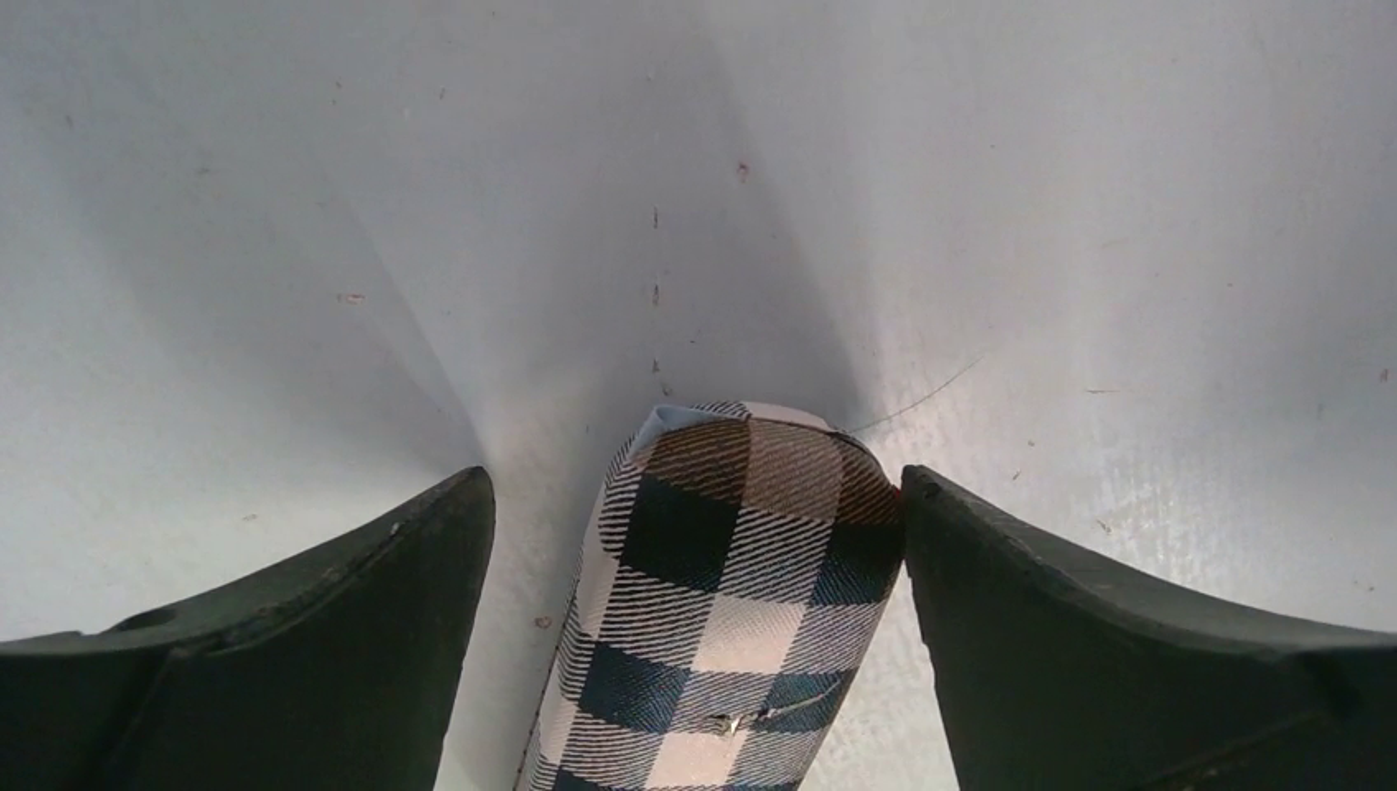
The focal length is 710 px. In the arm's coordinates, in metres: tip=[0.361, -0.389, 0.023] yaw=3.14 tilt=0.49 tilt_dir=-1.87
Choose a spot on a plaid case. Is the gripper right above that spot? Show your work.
Plaid case: at (743, 531)
Going straight down, the gripper lands at: (694, 482)
Error right in the picture: about 0.005 m
Error up in the picture: about 0.006 m (measured in the arm's xy plane; from this camera angle, the point appears below the landing spot)
Picture right, in the arm's axes = (cos(yaw), sin(yaw)) = (cos(3.14), sin(3.14)) = (-1.000, 0.002)
Picture up, in the arm's axes = (-sin(yaw), cos(yaw)) = (-0.002, -1.000)
Move = error right * picture right + error up * picture up = 0.005 * (-1.000, 0.002) + 0.006 * (-0.002, -1.000) = (-0.005, -0.006) m
New position = tip + move = (0.361, -0.389) + (-0.005, -0.006) = (0.356, -0.395) m
Distance to move = sqrt((-0.005)^2 + (-0.006)^2) = 0.008 m
Lined up (within 0.02 m)? 0.008 < 0.02, so yes
